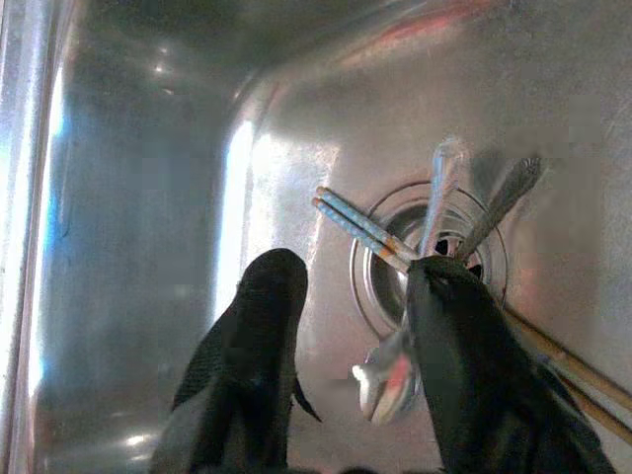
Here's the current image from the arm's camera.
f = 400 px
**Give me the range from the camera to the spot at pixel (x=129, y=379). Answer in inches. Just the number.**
11.7

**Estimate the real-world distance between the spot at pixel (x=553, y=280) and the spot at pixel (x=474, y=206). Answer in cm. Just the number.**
5.6

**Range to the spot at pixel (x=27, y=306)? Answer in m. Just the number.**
0.274

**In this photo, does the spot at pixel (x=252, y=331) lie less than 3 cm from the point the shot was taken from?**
No.

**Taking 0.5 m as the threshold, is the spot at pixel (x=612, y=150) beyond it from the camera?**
No.

